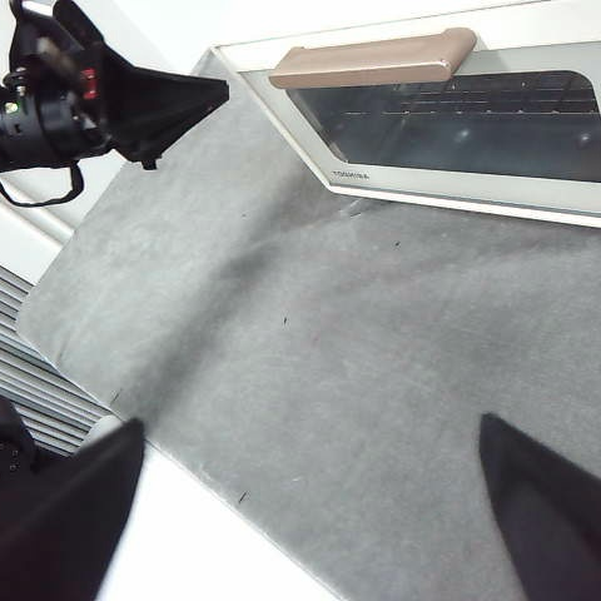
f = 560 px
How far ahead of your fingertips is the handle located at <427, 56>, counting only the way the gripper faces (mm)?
~200 mm
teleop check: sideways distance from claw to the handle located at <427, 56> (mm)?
right 57 mm
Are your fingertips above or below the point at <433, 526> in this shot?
above
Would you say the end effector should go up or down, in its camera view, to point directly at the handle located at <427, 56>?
up
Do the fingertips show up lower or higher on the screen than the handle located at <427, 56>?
lower
